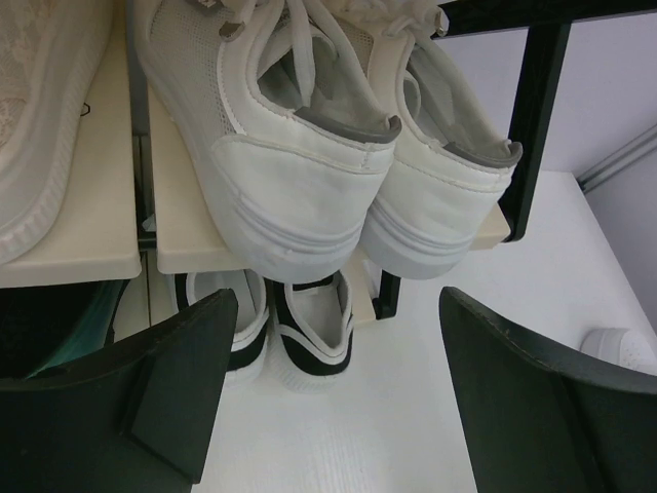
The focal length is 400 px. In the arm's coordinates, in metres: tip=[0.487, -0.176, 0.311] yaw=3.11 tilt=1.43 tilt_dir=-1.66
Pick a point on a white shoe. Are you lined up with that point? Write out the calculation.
White shoe: pixel (53, 40)
Where the gripper would land if it went straight down: (231, 415)
Error right in the picture ~ -0.128 m
Error up in the picture ~ 0.105 m
Picture right, in the arm's axes = (cos(yaw), sin(yaw)) = (cos(3.11), sin(3.11)) = (-1.000, 0.032)
Picture up, in the arm's axes = (-sin(yaw), cos(yaw)) = (-0.032, -1.000)
Move = error right * picture right + error up * picture up = -0.128 * (-1.000, 0.032) + 0.105 * (-0.032, -1.000) = (0.125, -0.109) m
Target = tip + move = (0.487, -0.176) + (0.125, -0.109) = (0.612, -0.285) m
Distance to move = sqrt(0.125**2 + (-0.109)**2) = 0.166 m
Lined up (within 0.02 m)? 0.166 >= 0.02, so no
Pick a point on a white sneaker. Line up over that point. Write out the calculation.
White sneaker: pixel (450, 174)
Where the gripper would land if it went straight down: (231, 415)
Error right in the picture ~ 0.055 m
Error up in the picture ~ 0.070 m
Picture right, in the arm's axes = (cos(yaw), sin(yaw)) = (cos(3.11), sin(3.11)) = (-1.000, 0.032)
Picture up, in the arm's axes = (-sin(yaw), cos(yaw)) = (-0.032, -1.000)
Move = error right * picture right + error up * picture up = 0.055 * (-1.000, 0.032) + 0.070 * (-0.032, -1.000) = (-0.057, -0.068) m
Target = tip + move = (0.487, -0.176) + (-0.057, -0.068) = (0.430, -0.244) m
Distance to move = sqrt((-0.057)**2 + (-0.068)**2) = 0.089 m
Lined up to begin with (within 0.02 m)? 0.089 >= 0.02, so no
